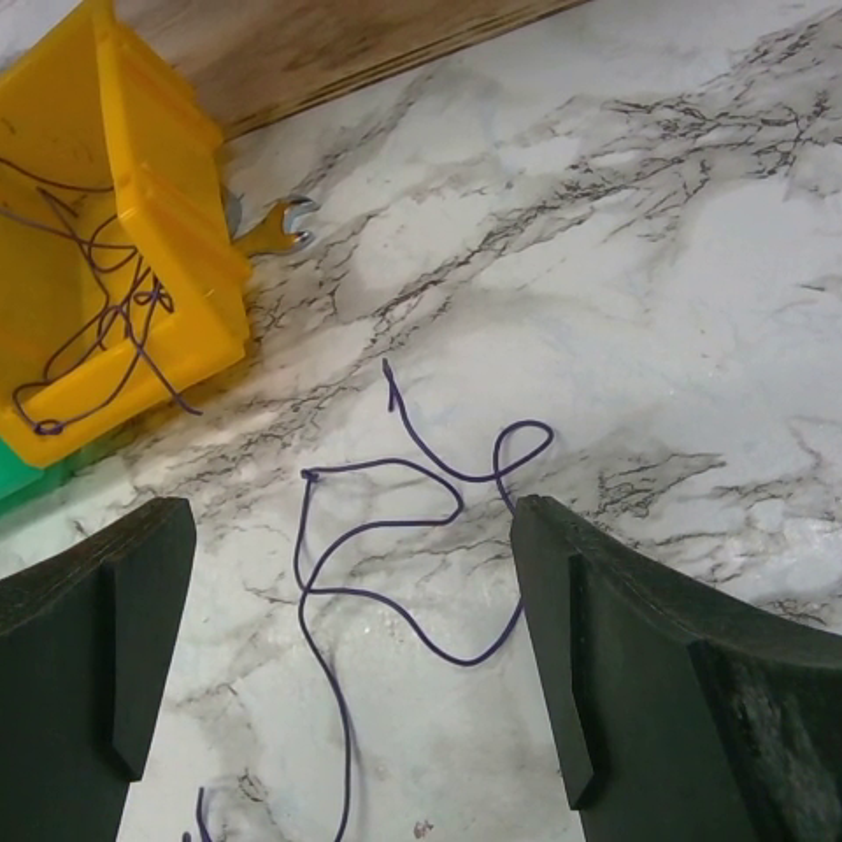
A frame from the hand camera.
Input: The wooden board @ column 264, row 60 within 0.5 m of the fingers' ends? Write 1 for yes and 0 for no.
Output: 1
Input: Distance, please: fingertips to the yellow bin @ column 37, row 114. (in metres) Roughly is fine.
Output: 0.30 m, roughly.
